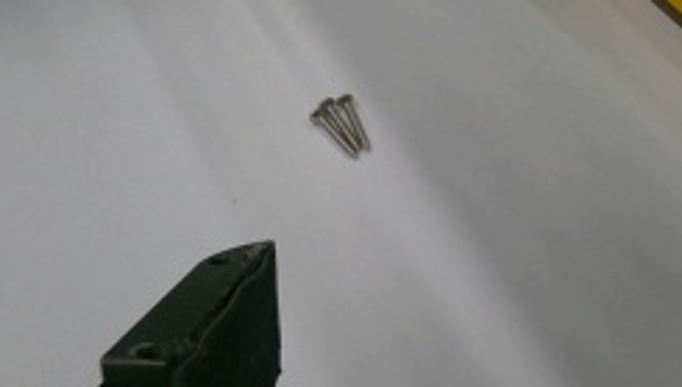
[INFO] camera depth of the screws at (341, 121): 236 mm
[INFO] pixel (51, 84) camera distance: 275 mm
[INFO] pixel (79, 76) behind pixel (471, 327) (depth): 91 mm
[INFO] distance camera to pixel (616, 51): 233 mm
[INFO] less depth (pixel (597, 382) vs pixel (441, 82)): pixel (597, 382)
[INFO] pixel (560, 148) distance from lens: 213 mm
